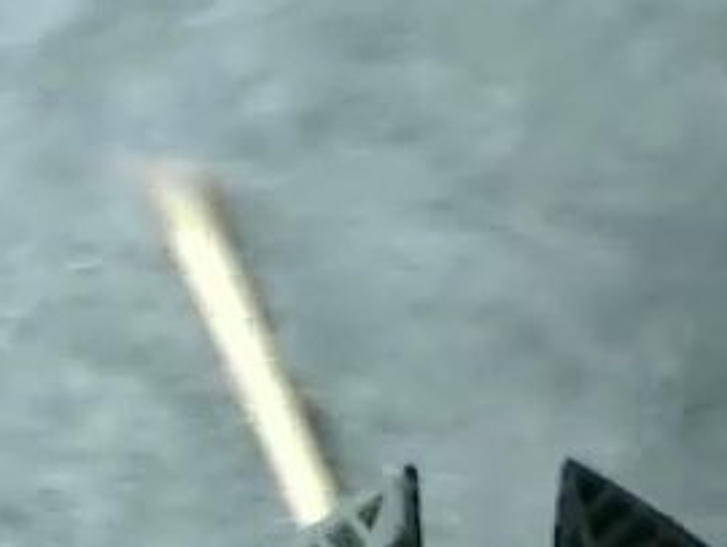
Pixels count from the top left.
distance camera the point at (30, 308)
192 mm.
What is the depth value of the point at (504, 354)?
184 mm.
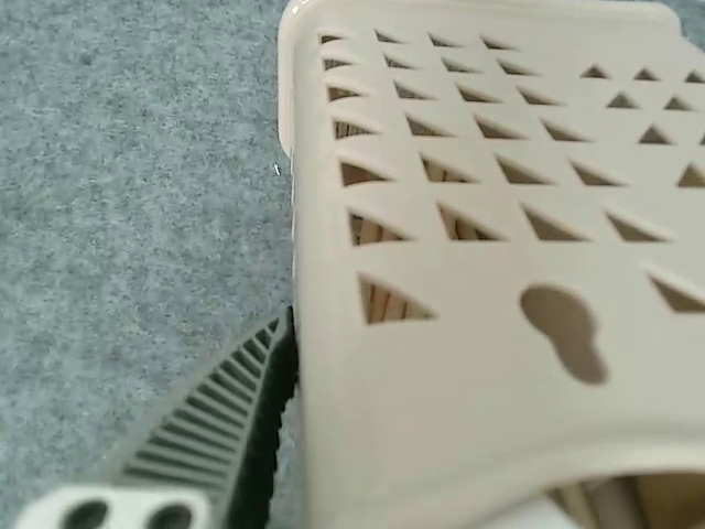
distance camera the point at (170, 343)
205 mm.
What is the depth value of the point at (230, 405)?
94 mm.
